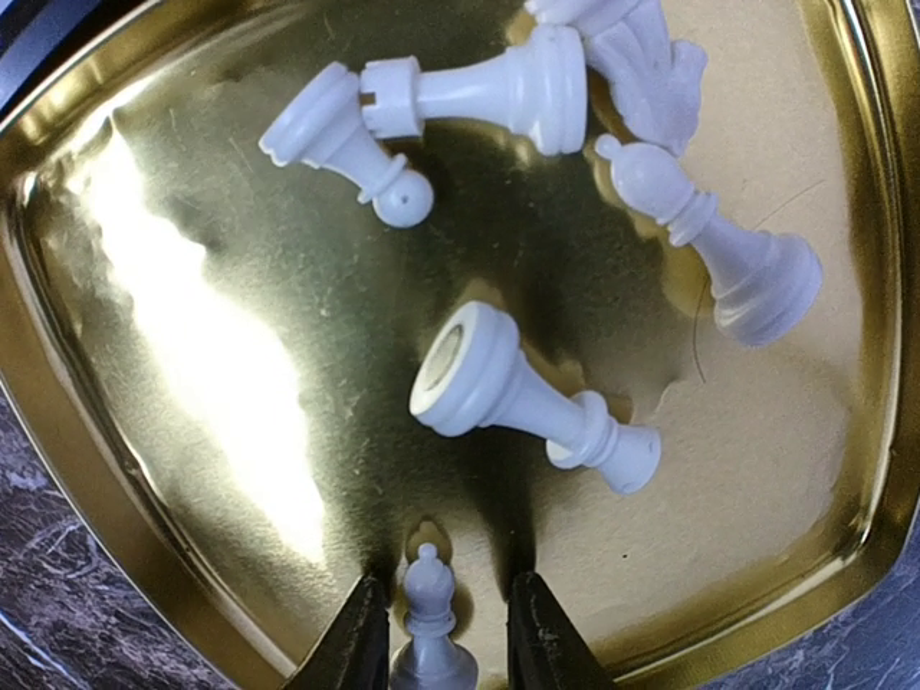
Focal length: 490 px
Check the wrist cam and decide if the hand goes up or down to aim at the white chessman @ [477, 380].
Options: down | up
up
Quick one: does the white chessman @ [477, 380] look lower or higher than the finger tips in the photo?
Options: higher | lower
higher
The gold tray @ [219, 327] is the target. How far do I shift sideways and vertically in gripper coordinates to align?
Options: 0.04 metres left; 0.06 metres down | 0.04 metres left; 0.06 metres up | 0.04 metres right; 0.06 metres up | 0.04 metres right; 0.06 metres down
0.04 metres left; 0.06 metres up
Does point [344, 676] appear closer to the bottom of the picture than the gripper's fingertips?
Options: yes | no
yes
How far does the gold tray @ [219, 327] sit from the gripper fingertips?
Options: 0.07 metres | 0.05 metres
0.07 metres
